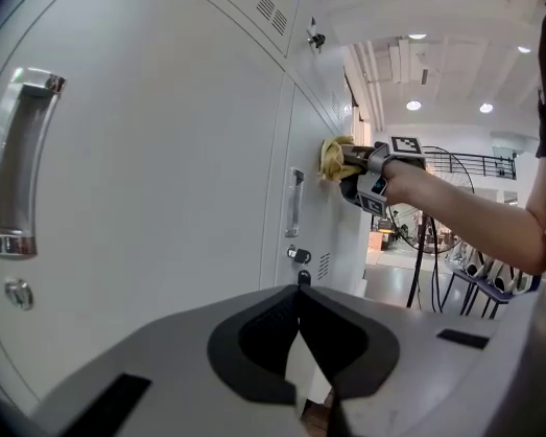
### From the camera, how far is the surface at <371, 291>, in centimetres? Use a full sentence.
The surface at <371, 291> lies at roughly 173.7 cm from the camera.

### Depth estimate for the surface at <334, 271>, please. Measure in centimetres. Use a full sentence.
From the look of it, the surface at <334, 271> is 47.4 cm from the camera.

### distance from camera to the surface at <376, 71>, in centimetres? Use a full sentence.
From where the picture was taken, the surface at <376, 71> is about 273.1 cm away.

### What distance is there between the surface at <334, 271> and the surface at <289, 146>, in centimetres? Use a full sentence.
The surface at <334, 271> and the surface at <289, 146> sit about 41.6 cm from each other.

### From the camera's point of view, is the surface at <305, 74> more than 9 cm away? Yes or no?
yes

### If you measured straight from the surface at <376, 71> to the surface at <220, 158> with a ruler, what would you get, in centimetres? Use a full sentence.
From the surface at <376, 71> to the surface at <220, 158> it is 554.7 cm.

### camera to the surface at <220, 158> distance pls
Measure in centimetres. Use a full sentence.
The estimated depth of the surface at <220, 158> from the camera is 14.3 cm.

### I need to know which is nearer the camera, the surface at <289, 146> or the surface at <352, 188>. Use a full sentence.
Weighing the surface at <289, 146> against the surface at <352, 188> for camera distance, the nearer is the surface at <289, 146>.

